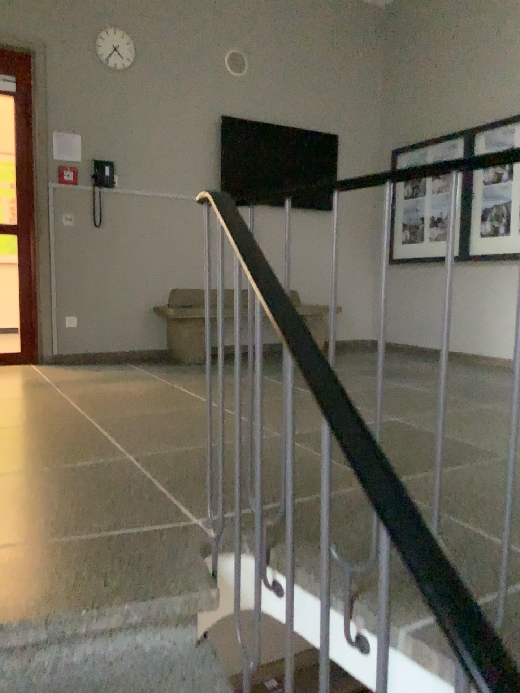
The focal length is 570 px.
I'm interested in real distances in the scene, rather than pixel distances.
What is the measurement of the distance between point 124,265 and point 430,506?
3.72 meters

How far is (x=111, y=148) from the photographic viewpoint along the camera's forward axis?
473 cm

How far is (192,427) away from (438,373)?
171 cm

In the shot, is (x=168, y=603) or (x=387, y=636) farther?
(x=168, y=603)

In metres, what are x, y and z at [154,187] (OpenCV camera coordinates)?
(-0.90, -1.31, 4.96)

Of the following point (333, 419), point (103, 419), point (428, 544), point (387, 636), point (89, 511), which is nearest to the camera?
point (428, 544)

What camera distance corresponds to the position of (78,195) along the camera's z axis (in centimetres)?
462

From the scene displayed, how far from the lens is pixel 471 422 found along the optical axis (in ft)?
9.11

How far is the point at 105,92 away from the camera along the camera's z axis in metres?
4.66

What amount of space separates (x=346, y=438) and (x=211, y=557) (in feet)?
3.17

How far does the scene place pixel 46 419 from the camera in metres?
2.76

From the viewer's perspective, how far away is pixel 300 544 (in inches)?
62.8

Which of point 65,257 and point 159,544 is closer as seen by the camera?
point 159,544

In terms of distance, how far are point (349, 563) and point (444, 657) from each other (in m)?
0.34

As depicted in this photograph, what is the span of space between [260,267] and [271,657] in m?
0.69

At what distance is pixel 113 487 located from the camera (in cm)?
190

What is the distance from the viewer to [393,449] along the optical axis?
2445 mm

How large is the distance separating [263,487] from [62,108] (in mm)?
3870

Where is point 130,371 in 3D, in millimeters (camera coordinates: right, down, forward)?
(-984, 244, 4383)

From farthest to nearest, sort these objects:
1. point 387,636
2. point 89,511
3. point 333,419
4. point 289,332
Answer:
point 89,511
point 387,636
point 289,332
point 333,419

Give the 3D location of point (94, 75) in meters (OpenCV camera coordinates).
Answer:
(-1.31, -2.11, 4.59)

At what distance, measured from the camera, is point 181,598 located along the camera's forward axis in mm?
1306

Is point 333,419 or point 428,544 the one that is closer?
point 428,544
